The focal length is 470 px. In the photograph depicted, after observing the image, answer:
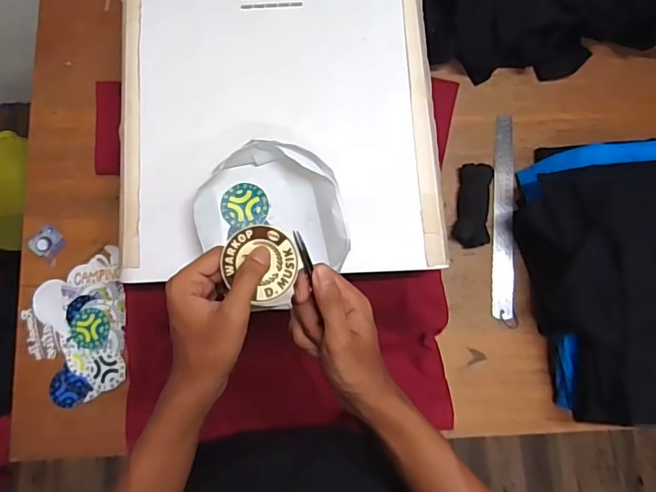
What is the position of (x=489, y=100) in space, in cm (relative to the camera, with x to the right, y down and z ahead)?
(26.3, -24.3, 80.0)

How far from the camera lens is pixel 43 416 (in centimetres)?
64.8

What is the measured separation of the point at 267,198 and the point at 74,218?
33.8cm

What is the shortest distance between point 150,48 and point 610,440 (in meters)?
1.64

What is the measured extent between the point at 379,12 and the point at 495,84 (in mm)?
289

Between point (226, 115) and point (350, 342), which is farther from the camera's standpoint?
point (226, 115)

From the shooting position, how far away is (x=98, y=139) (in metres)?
0.72

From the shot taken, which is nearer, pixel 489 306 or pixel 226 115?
pixel 226 115

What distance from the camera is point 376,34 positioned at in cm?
60.2

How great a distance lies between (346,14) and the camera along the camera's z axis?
1.973 ft

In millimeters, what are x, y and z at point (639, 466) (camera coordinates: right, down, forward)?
(893, 634, 1559)

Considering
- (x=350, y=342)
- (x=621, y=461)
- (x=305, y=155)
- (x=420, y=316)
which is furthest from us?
(x=621, y=461)

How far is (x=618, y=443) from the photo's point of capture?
60.89 inches

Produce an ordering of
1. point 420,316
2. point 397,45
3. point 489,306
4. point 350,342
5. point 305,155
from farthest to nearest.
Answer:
point 489,306 > point 420,316 > point 397,45 > point 305,155 > point 350,342

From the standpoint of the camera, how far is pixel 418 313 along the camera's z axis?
27.05 inches

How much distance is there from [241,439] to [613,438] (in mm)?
1296

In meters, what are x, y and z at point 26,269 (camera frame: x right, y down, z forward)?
(-0.463, 0.036, 0.677)

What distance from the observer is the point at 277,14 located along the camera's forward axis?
600 mm

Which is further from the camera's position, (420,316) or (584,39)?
(584,39)

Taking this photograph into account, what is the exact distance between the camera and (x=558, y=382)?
0.74 m

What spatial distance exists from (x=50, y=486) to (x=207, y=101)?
4.471ft

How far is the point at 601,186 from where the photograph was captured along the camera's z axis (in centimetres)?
70.9
